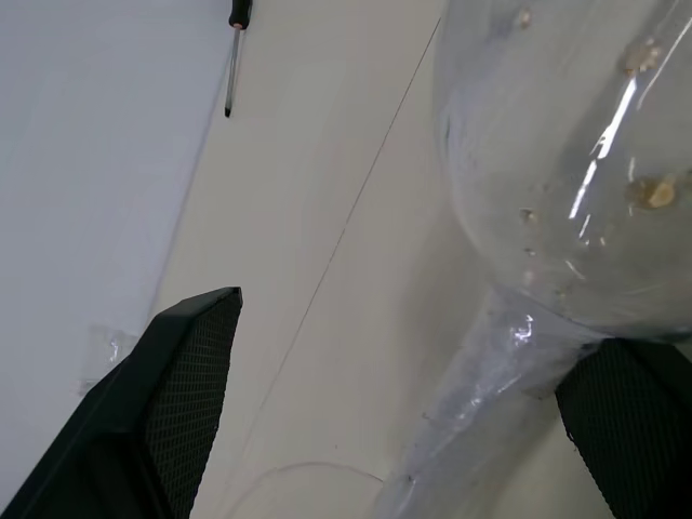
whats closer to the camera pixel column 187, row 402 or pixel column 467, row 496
pixel column 187, row 402
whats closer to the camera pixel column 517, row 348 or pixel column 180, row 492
pixel column 180, row 492
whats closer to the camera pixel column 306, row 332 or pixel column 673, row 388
pixel column 673, row 388
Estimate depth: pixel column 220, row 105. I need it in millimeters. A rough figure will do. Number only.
472
